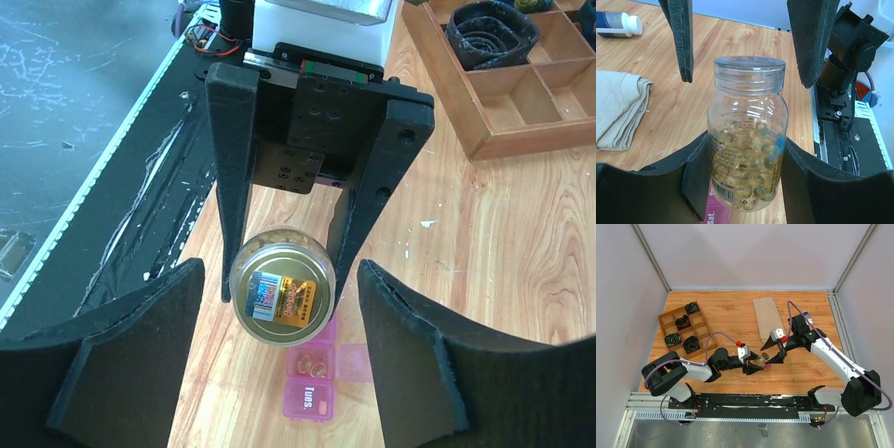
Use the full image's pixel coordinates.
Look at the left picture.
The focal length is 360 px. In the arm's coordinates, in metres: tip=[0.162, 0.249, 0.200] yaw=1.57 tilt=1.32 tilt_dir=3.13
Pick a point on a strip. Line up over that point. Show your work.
Strip: pixel (316, 382)
Spot straight below the gripper: (279, 269)
Error right in the image ≈ 0.035 m
Error up in the image ≈ -0.038 m
Image right, in the arm's axes = (cos(yaw), sin(yaw)) = (cos(1.57), sin(1.57)) = (0.001, 1.000)
Image up, in the arm's axes = (-sin(yaw), cos(yaw)) = (-1.000, 0.001)
Move = error right * image right + error up * image up = 0.035 * (0.001, 1.000) + (-0.038) * (-1.000, 0.001) = (0.038, 0.035) m
Target = tip + move = (0.162, 0.249) + (0.038, 0.035) = (0.200, 0.284) m
Length of the move = sqrt(0.038^2 + 0.035^2) = 0.052 m
Already lined up (within 0.02 m)? 0.052 >= 0.02, so no
